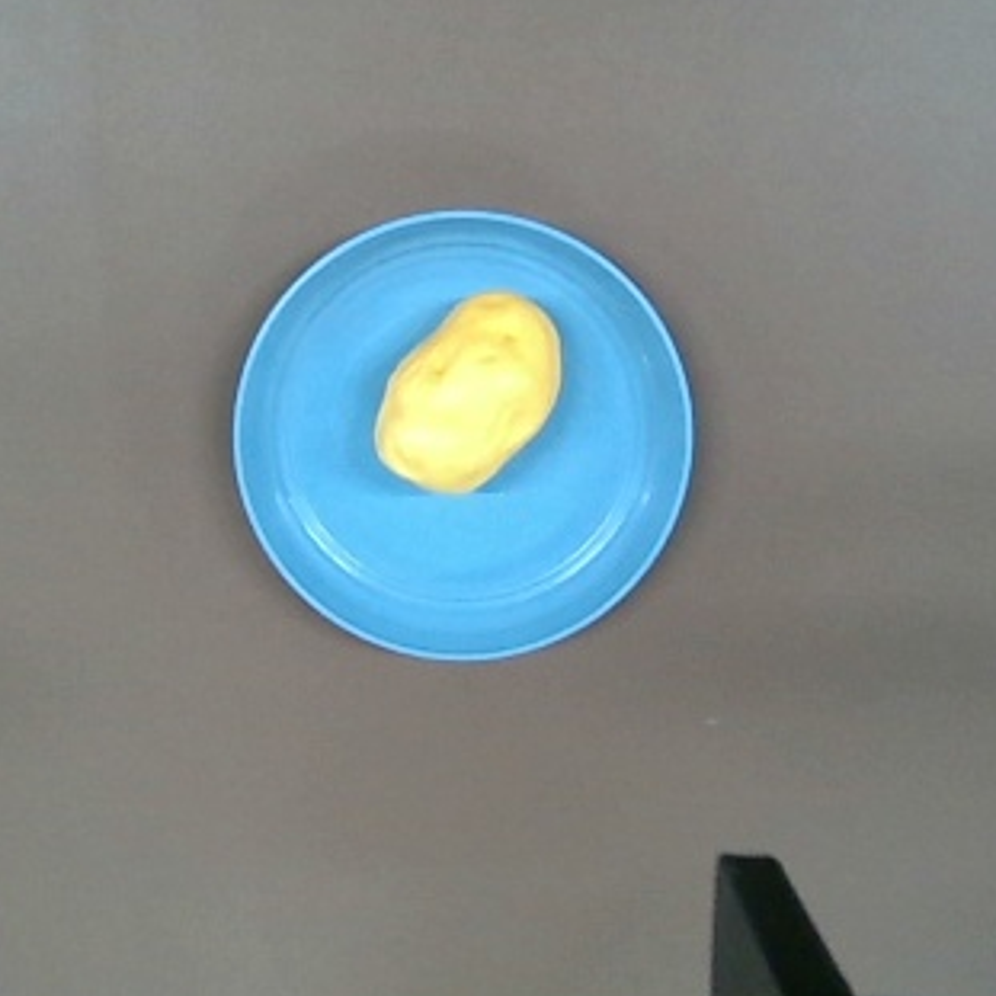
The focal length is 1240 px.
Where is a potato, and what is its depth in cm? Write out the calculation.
Pixel: (469, 389)
Endpoints: (398, 473), (545, 317)
Size in pixels = √((545 - 398)² + (473 - 317)²) = 214 px
Actual size ≈ 9.0 cm
Distance = focal length × actual size / size in pixels = 1240 × 9.0 / 214 = 52.1 cm
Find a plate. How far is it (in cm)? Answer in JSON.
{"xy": [325, 539], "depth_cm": 56.7}
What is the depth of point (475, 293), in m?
0.55
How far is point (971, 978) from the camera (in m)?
0.61
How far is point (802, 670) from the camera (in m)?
0.58
